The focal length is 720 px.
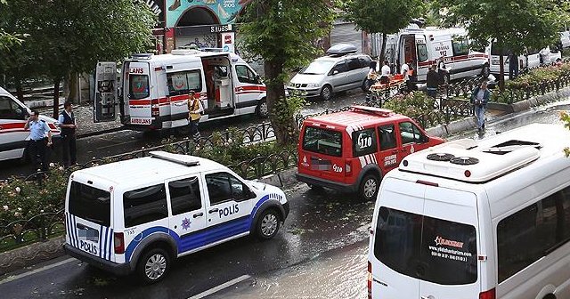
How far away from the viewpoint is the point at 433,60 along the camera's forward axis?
29719mm

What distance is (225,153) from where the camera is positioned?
15.9 metres

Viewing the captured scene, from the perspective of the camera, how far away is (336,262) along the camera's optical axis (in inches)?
448

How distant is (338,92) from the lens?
2936cm

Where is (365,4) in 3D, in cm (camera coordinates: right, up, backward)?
(344, 618, -3062)

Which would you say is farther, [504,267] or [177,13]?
[177,13]

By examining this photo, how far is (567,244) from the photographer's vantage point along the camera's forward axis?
27.5 ft

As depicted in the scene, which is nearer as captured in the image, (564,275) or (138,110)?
(564,275)

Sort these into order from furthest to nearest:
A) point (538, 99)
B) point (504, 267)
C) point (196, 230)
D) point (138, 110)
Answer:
1. point (538, 99)
2. point (138, 110)
3. point (196, 230)
4. point (504, 267)

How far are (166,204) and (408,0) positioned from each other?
22200 millimetres

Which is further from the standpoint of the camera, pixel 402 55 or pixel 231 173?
pixel 402 55

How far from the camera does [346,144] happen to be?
13781 mm

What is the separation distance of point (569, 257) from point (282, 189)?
7963 mm

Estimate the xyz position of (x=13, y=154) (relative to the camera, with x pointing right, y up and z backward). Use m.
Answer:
(-6.70, -0.12, -17.70)

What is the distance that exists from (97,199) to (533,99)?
19.3 metres

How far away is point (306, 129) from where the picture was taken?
566 inches

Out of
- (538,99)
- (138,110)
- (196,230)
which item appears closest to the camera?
(196,230)

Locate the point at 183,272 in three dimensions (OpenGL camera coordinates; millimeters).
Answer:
(-1541, -1880, -10922)

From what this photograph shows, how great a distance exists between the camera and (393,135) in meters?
14.6

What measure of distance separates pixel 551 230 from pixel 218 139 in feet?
31.3

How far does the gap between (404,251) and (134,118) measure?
574 inches

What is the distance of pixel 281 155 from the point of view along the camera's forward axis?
16.1 metres

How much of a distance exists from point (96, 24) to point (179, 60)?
2.62 m
